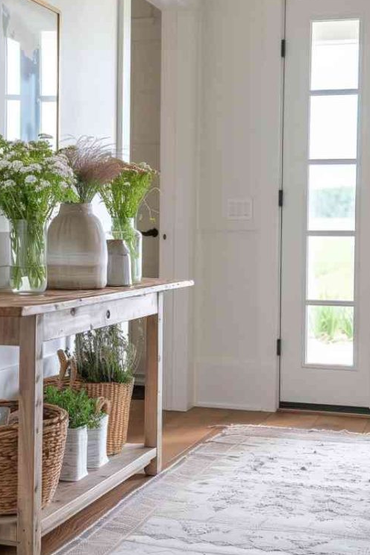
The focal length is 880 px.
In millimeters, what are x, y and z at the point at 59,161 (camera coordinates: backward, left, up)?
(-2576, 369, 341)

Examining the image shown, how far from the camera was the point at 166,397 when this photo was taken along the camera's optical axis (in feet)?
15.7

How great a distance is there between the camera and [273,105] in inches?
185

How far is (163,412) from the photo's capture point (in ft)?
15.3

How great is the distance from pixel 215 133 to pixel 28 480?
2.88 metres

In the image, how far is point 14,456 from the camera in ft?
7.97

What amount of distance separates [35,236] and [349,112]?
2538mm

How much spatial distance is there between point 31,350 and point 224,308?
263cm

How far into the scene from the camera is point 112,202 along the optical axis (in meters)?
3.21

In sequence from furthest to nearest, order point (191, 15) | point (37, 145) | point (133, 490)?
1. point (191, 15)
2. point (133, 490)
3. point (37, 145)

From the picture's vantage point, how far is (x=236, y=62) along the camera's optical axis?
4776 millimetres

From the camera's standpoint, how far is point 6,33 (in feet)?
9.12

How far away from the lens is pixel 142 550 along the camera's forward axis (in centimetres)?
251

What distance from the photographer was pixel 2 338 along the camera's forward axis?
7.66 feet

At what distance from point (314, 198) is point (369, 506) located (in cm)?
210

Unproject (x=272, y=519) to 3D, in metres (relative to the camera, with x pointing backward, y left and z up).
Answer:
(-2.83, -0.28, -0.78)

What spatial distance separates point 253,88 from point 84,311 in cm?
250

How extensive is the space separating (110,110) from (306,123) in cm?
138

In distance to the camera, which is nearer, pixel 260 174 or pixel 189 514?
pixel 189 514

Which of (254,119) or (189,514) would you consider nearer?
(189,514)

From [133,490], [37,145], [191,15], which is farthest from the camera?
[191,15]

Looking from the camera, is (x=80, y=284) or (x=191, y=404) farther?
(x=191, y=404)

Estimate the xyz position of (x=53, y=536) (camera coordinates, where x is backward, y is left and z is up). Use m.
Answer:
(-2.64, 0.39, -0.78)
